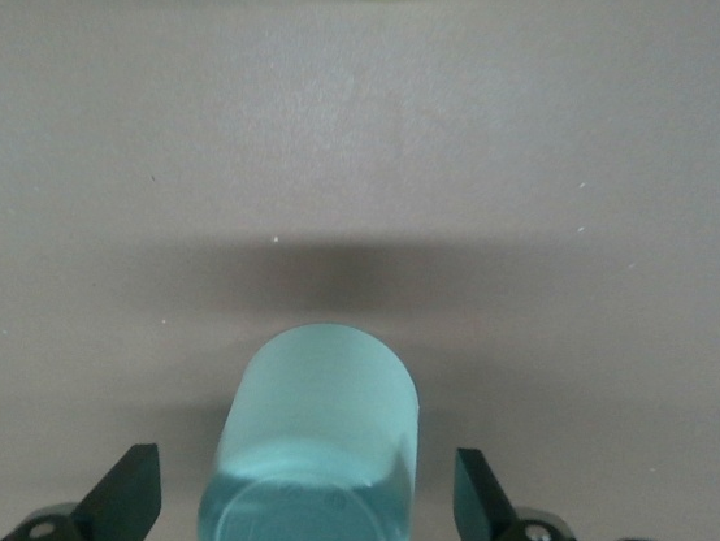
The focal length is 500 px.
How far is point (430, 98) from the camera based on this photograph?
189mm

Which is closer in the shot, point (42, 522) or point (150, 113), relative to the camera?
point (42, 522)

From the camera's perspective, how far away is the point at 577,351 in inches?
8.00

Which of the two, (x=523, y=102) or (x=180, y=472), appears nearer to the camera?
(x=523, y=102)

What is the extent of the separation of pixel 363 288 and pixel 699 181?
13.4 cm

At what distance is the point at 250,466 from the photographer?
12.2 centimetres

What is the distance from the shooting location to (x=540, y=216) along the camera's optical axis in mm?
195

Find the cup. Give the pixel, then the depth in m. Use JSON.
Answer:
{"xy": [311, 464], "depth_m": 0.121}

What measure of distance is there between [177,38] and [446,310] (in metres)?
0.146

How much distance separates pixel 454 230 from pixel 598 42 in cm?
8.5

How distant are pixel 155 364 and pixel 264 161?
95mm

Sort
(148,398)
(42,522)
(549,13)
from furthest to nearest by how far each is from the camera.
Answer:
(148,398) > (549,13) > (42,522)

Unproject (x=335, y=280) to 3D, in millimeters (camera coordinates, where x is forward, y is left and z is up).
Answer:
(200, 10, -4)

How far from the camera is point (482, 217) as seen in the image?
0.196m

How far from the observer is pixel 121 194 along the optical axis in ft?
0.642

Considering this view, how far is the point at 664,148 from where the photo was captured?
19.1cm

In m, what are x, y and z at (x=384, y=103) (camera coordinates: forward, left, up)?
(0.190, -0.009, 0.063)

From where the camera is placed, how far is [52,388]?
0.208 meters
